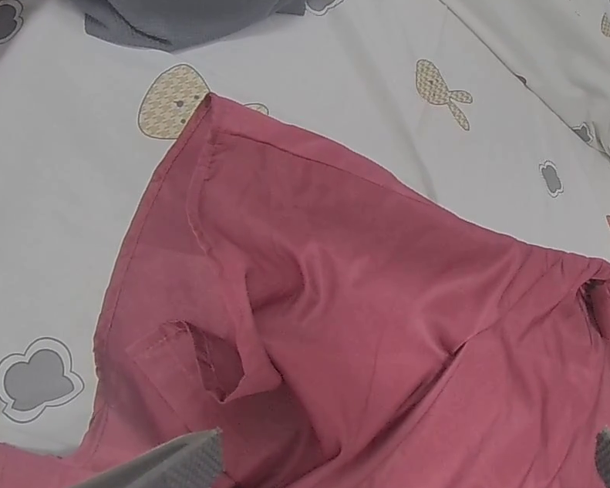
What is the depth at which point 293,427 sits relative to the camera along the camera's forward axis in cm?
21.4

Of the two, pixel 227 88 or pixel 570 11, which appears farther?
pixel 570 11

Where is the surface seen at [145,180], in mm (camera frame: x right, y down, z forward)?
(-95, -36, 235)

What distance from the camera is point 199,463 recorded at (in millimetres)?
91

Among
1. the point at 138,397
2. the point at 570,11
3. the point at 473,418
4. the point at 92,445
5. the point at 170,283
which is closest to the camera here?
the point at 92,445

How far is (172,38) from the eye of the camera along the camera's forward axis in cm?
25.6

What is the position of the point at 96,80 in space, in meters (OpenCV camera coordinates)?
(-0.135, -0.100, 0.238)

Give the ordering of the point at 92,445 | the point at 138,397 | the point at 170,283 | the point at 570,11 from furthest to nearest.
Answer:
the point at 570,11 → the point at 170,283 → the point at 138,397 → the point at 92,445

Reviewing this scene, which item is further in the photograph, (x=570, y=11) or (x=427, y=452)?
(x=570, y=11)

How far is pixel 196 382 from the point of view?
20.6 centimetres

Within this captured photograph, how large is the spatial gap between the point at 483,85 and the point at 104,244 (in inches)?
16.20

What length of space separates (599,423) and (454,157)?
316 millimetres

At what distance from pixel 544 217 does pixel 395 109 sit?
21.1cm

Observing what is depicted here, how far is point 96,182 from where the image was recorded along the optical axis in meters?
0.22

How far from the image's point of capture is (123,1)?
0.22 metres

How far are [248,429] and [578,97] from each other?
1.858ft

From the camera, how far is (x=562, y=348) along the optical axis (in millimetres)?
329

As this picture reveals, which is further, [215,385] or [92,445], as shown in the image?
[215,385]

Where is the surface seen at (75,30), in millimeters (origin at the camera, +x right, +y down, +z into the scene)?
(-159, -138, 239)

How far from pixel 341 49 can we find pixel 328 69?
30mm

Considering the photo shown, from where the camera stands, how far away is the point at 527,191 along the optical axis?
385 mm

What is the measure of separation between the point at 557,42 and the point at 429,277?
0.42 meters

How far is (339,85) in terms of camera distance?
0.32m
